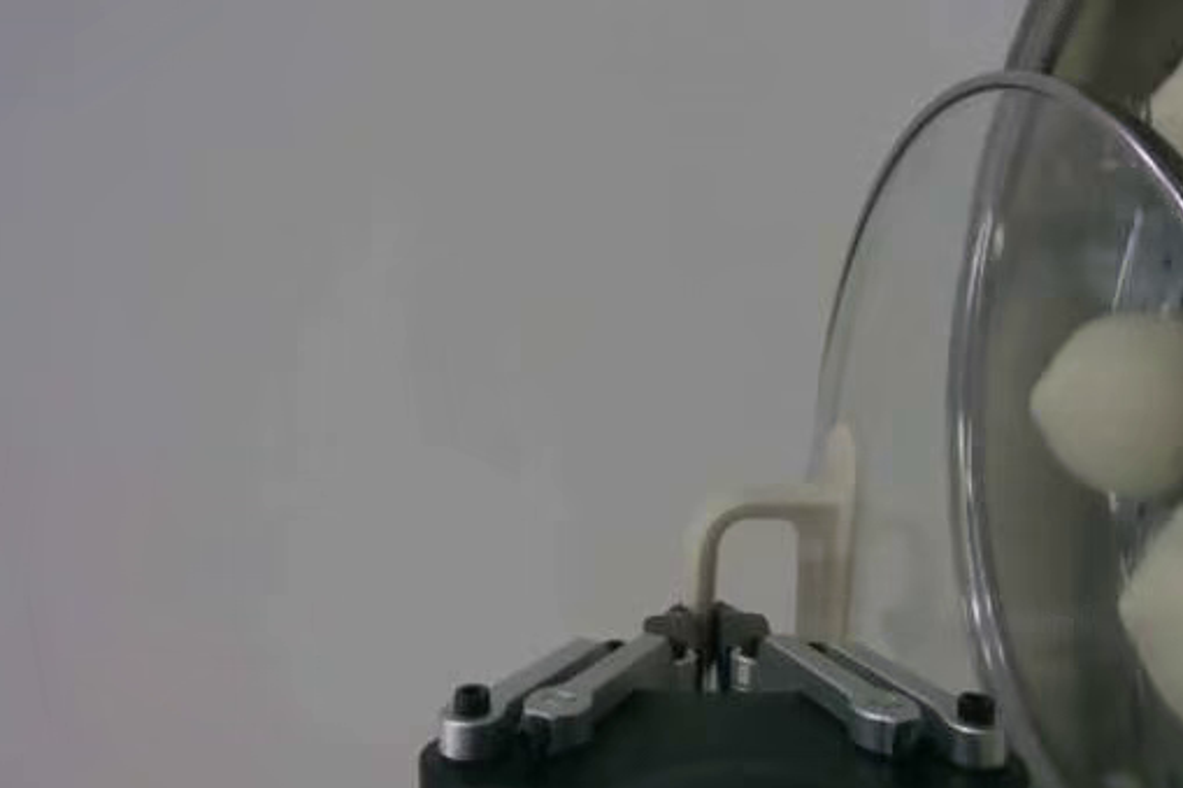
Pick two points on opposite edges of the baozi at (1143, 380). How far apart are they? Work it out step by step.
Physical size ≈ 7.0 cm
Endpoints: (1079, 477), (1182, 323)
Size in pixels = √((1182 − 1079)² + (477 − 323)²) = 185 px
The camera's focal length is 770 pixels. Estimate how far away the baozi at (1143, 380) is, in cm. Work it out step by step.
Distance from the camera = focal length × physical size ÷ size in pixels = 770 × 7.0 ÷ 185 = 29.1 cm
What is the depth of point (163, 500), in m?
0.556
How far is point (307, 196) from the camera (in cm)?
52.4
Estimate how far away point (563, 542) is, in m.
0.541
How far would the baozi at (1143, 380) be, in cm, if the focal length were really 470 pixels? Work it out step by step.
Distance from the camera = focal length × physical size ÷ size in pixels = 470 × 7.0 ÷ 185 = 17.8 cm
